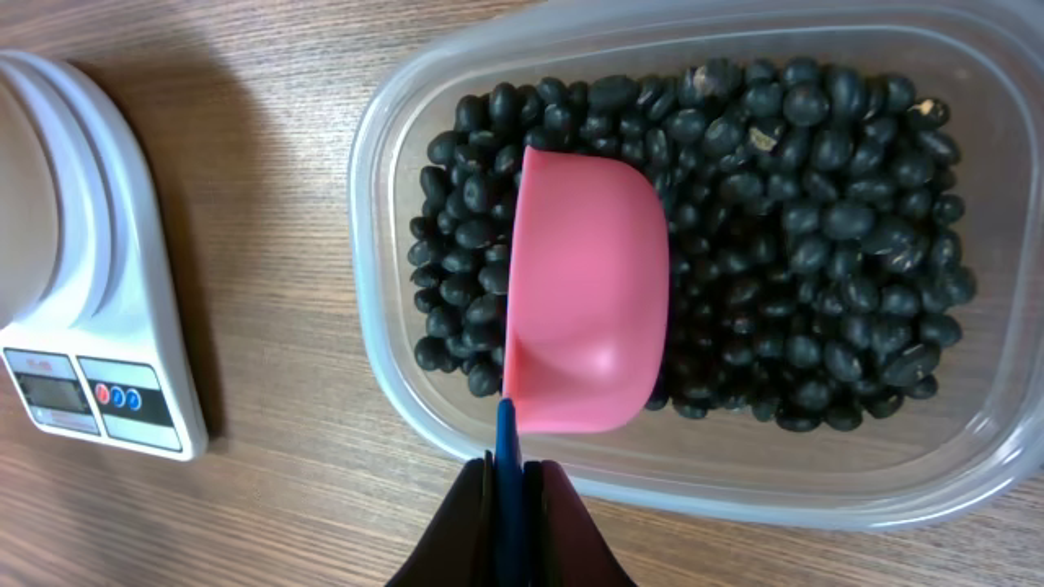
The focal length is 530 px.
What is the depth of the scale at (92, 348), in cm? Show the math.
Physical size ≈ 21.6 cm
Edges: (30, 54), (114, 445)
Size in the image = sqrt((114 - 30)^2 + (445 - 54)^2) = 400 px
Depth = focal length * physical size / size in the image = 530 * 21.6 / 400 = 28.6 cm
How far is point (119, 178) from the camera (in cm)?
25.2
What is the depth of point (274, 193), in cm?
24.9
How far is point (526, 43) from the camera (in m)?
0.123
